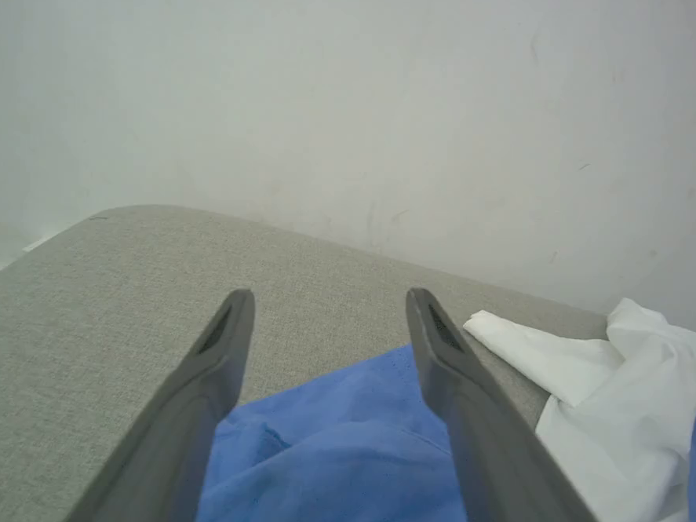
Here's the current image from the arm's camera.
Q: How far into the scene is the spot at pixel 180,71, counting from the camera? Roughly is fine.
A: 467 millimeters
Q: Depth to the spot at pixel 475,17, please. Roughly is fine.
A: 407 millimeters
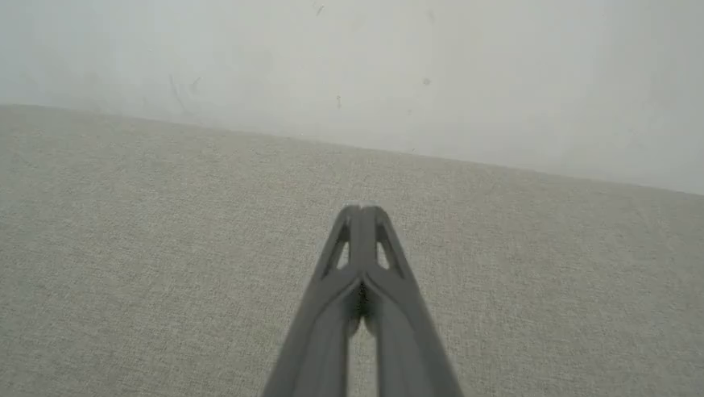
Q: How far into the scene is the spot at pixel 588,50, counting from the camera? Roughly is fine.
A: 479 millimeters
Q: Depth to the spot at pixel 445,148, please. Roughly is fine.
A: 601 millimeters
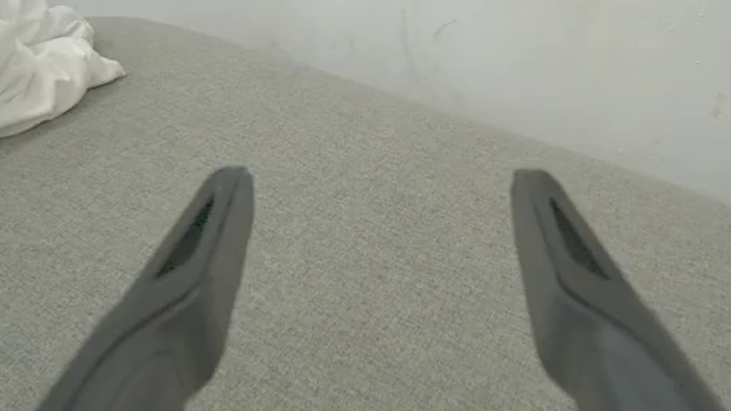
Q: How far into the scene is the spot at pixel 492,38, counting from the camera? Roughly is fine.
A: 549 millimeters
Q: Depth to the spot at pixel 90,400, please. Roughly is fine.
A: 74 millimeters
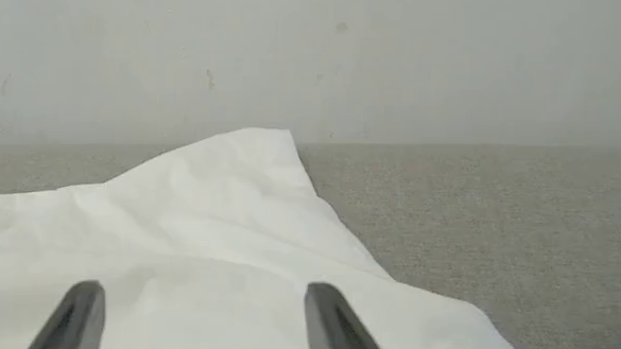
Q: How far into the scene is the spot at pixel 453,238, counting from the camera? Roughly is fine.
A: 312 millimeters
Q: Depth to the spot at pixel 61,121, please. Roughly is fine.
A: 556 millimeters
